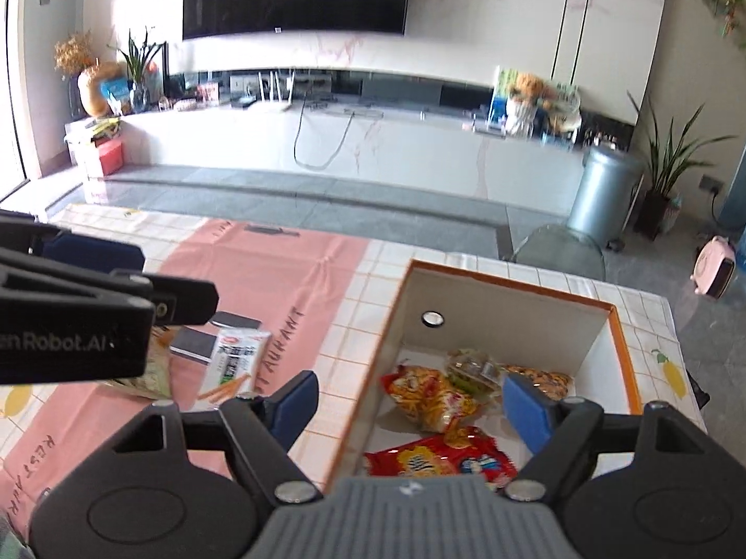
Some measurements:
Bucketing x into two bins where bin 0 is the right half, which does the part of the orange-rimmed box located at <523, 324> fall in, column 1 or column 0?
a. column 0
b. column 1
a

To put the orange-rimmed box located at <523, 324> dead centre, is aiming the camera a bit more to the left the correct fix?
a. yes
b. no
b

